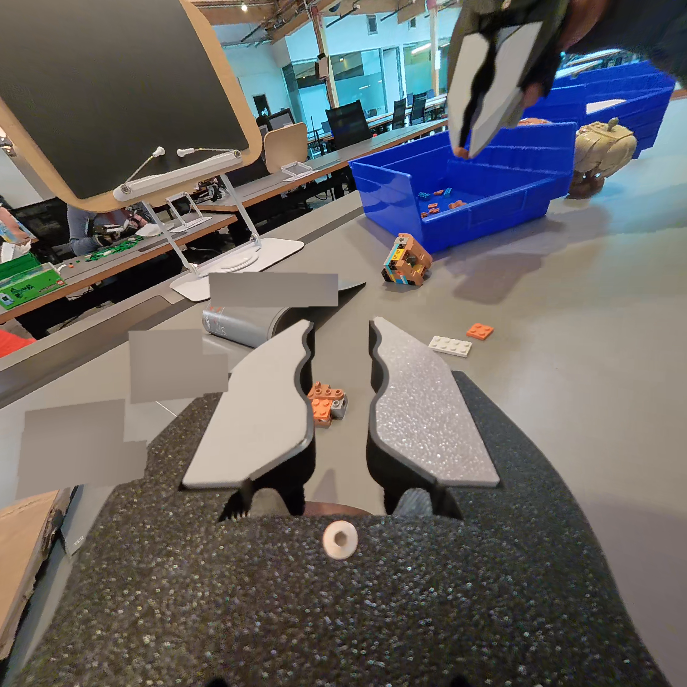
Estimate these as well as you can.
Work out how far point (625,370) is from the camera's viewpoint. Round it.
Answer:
19 cm
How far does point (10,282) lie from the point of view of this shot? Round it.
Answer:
121 cm
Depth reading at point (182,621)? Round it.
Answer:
4 cm
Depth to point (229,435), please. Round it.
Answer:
7 cm
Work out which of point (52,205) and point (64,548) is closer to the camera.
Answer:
point (64,548)
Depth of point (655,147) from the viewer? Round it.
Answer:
51 cm
